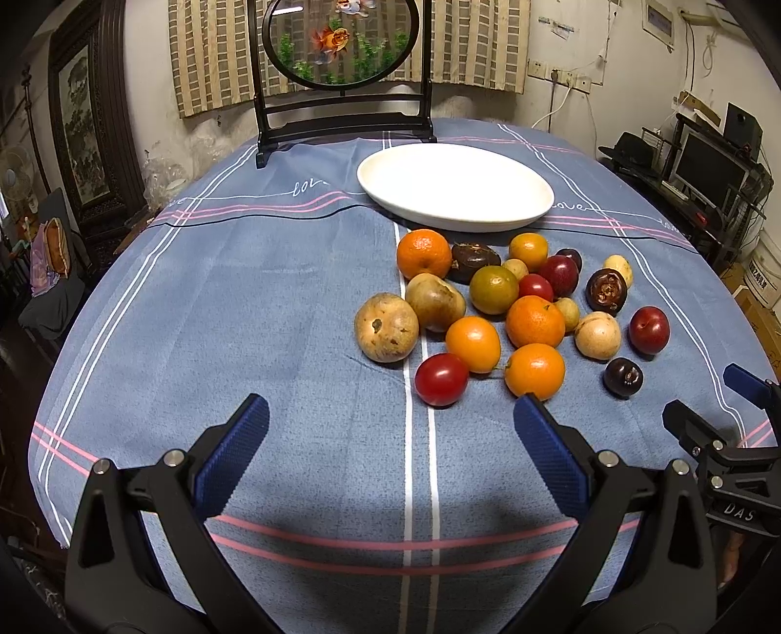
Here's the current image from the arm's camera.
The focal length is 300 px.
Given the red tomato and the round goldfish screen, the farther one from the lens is the round goldfish screen.
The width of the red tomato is 3 cm.
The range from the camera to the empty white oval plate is 37 cm.
